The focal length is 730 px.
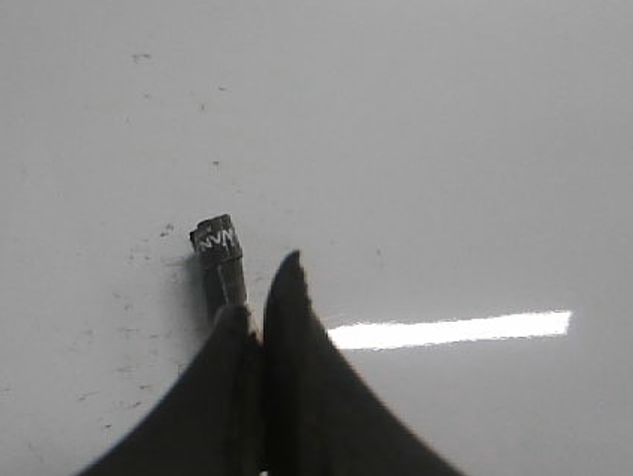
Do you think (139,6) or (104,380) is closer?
(104,380)

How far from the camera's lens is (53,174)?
1.154 ft

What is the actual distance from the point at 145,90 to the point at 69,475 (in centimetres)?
18.3

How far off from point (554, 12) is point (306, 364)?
335 millimetres

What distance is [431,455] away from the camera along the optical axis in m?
0.08

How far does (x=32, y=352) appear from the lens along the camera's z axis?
0.34 metres

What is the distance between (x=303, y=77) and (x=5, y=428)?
21.7 centimetres

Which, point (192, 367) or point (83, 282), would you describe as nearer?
point (192, 367)

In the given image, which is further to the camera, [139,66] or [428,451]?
[139,66]

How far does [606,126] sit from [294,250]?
166 millimetres

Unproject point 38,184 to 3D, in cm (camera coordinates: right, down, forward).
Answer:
(-13.6, -2.6, 35.0)

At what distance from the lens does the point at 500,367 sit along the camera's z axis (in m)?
0.35

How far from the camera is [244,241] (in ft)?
1.15

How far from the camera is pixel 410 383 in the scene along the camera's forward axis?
0.34m

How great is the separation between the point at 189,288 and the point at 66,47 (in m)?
0.14

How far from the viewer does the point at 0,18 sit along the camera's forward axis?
36.4cm

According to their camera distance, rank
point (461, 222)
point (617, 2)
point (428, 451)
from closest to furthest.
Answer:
point (428, 451) → point (461, 222) → point (617, 2)

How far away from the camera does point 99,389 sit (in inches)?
13.17

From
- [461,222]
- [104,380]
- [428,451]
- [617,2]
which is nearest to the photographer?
[428,451]

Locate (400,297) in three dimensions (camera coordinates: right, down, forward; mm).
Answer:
(39, 27, 350)

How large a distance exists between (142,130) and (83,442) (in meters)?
0.15

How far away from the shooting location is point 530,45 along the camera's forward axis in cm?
37.7

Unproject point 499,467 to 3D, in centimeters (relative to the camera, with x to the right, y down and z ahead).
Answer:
(8.0, 10.0, 33.9)
